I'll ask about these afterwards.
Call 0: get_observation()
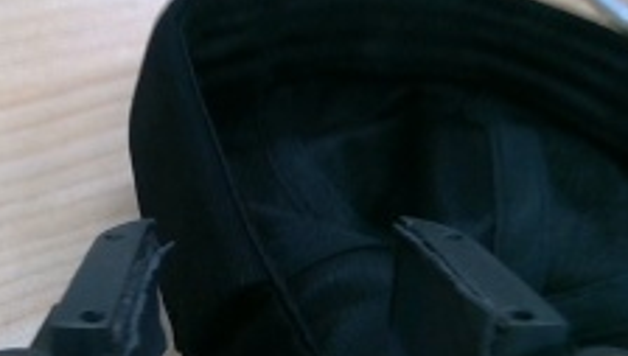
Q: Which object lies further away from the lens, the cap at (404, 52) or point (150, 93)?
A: The cap at (404, 52) is farther.
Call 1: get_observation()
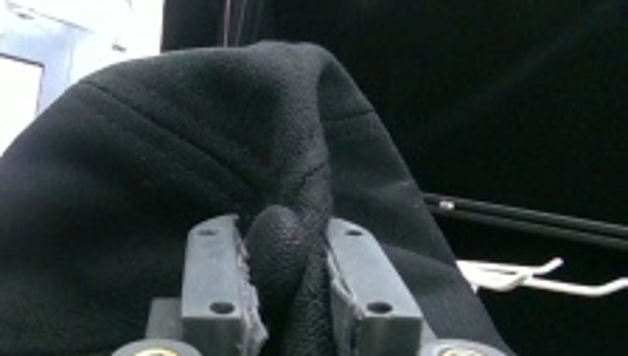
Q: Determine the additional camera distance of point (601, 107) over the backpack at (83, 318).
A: It's 41.7 inches deeper.
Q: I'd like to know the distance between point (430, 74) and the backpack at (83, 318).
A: I get 51.2 inches.
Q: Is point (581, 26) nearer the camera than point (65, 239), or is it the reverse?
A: Closer: point (65, 239)
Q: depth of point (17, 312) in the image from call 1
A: Depth: 5.9 inches.
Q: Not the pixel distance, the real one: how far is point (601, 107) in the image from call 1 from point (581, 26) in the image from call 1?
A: approx 6.2 inches
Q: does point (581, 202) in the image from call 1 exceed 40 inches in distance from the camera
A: Yes.
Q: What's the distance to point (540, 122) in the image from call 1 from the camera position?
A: 49.9 inches from the camera.
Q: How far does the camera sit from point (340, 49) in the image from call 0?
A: Looks like 7.6 inches.
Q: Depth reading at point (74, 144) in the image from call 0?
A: 7.3 inches.
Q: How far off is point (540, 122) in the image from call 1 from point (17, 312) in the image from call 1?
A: Roughly 48.5 inches.
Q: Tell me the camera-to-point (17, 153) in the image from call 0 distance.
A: Maybe 7.0 inches.
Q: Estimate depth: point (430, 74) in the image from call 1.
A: Approximately 54.8 inches.
